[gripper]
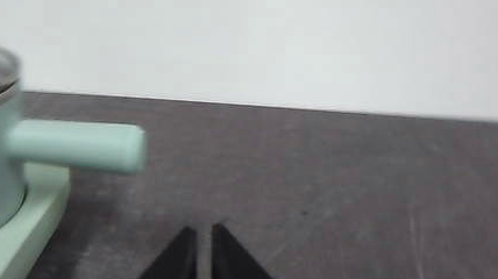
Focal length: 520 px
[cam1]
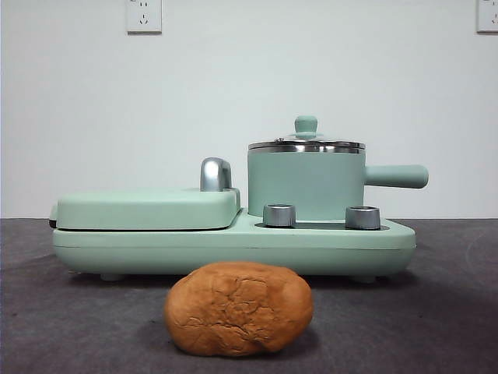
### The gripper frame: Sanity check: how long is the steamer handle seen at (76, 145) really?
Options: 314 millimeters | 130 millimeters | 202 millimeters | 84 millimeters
84 millimeters

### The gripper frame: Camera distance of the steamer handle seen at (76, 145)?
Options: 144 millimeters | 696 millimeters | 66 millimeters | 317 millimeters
317 millimeters

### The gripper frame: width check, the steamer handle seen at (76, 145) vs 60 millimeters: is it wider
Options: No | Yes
No

